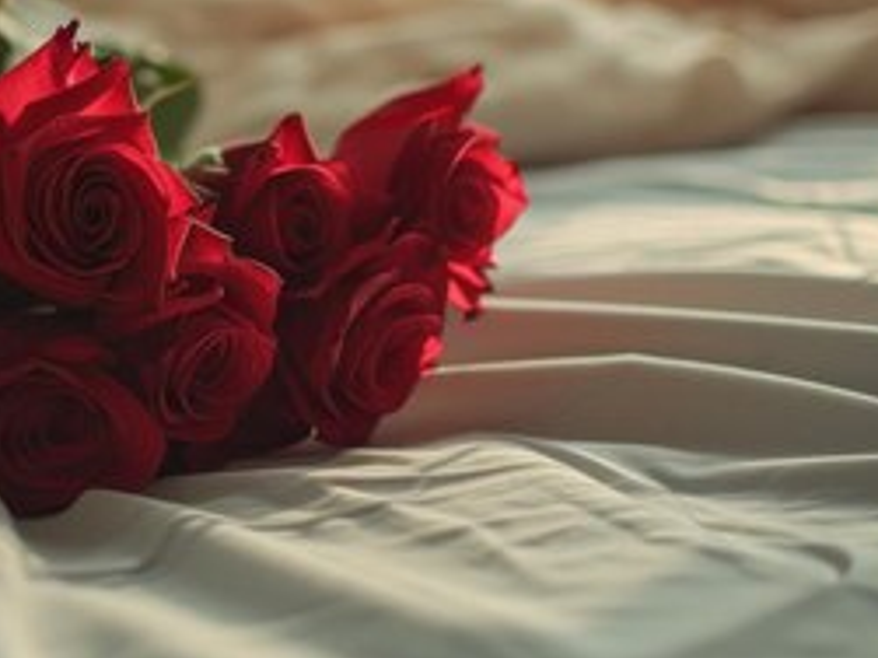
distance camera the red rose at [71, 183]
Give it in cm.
It's 72.5 cm away.

